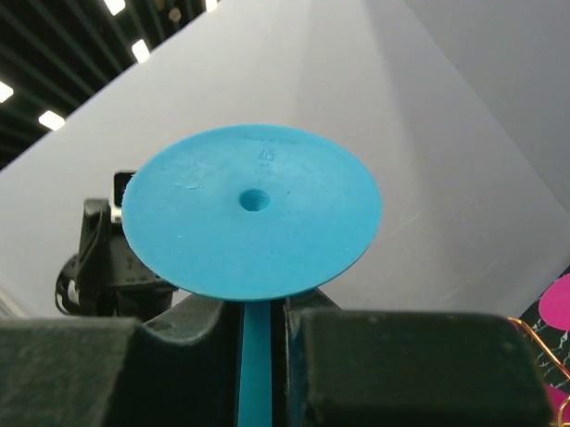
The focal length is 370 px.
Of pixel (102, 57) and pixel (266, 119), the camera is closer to pixel (266, 119).
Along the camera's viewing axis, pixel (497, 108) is 31.7 inches out.
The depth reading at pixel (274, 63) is 29.6 inches.
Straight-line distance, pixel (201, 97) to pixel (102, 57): 95.6 inches.
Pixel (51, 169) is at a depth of 27.6 inches.
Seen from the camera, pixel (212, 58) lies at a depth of 29.0 inches.
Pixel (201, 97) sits 28.9 inches from the camera.
